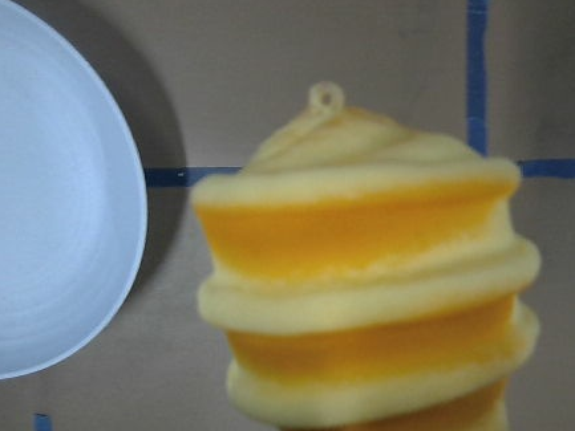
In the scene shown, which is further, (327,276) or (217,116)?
(217,116)

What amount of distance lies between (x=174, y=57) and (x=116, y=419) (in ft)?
0.68

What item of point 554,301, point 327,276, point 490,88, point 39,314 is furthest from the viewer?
point 39,314

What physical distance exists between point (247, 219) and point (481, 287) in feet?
0.12

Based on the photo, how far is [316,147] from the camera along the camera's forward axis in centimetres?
9.8

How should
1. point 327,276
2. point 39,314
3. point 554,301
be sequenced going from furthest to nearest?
point 39,314 → point 554,301 → point 327,276

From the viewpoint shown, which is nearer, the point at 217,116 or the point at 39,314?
the point at 217,116

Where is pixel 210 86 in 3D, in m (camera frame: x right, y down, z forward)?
(-0.038, -0.064, 0.315)

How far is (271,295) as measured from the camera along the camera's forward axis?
0.10 meters

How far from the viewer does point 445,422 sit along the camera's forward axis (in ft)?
0.33

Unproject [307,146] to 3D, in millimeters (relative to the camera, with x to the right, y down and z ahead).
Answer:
(3, -11, 99)

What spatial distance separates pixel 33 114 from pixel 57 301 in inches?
3.90

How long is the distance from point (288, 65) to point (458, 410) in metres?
0.24

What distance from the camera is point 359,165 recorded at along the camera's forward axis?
3.65 inches

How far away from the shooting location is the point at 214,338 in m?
0.35

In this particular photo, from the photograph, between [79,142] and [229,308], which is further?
[79,142]

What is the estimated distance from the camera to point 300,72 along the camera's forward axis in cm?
30.9

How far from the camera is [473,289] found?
94mm

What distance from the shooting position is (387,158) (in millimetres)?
95

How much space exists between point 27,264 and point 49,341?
43mm

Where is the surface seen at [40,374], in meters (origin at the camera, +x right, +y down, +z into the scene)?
(-0.141, 0.091, 0.364)

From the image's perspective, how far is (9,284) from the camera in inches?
13.64
